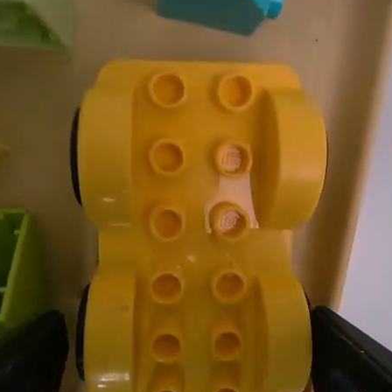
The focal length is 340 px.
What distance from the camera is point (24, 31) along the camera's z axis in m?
0.091

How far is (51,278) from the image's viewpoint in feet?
0.348

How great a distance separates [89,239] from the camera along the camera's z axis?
0.106 m

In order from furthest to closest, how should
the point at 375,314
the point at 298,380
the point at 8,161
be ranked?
the point at 375,314, the point at 8,161, the point at 298,380

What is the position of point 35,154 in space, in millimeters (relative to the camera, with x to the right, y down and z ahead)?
(-49, -13, 102)

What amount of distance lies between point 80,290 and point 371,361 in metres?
0.083

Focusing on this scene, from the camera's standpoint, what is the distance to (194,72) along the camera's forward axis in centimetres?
8.4

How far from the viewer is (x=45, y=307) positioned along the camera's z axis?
0.333 ft

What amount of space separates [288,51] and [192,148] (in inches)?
1.94

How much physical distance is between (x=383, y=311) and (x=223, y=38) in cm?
10.8

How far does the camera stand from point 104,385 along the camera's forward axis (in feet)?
0.245

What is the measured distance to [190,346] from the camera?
0.084 meters

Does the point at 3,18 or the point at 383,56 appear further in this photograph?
the point at 383,56

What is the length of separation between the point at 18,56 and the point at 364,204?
0.119 m

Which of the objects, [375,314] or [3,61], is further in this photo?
[375,314]

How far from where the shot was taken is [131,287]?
0.260 feet

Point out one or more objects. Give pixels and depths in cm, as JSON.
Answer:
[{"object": "teal block", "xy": [204, 8], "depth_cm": 9.6}]

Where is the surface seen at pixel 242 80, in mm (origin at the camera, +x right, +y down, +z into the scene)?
(11, -28, 82)
